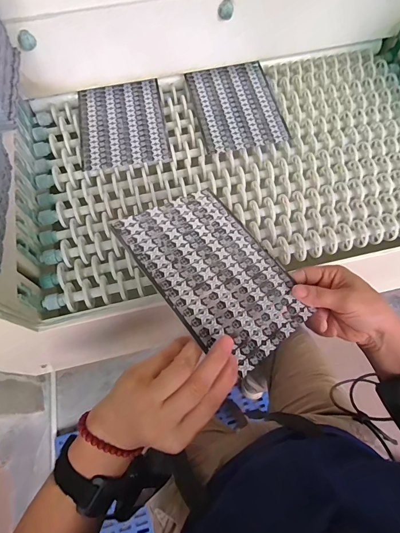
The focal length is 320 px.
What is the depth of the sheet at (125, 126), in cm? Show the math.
Opposite edges: (79, 135), (165, 121)
Physical span: about 14.7 cm
Span in pixels = sqrt((165 - 79)^2 + (135 - 121)^2) = 87 px
Depth = focal length * physical span / span in pixels = 320 * 14.7 / 87 = 54.1 cm
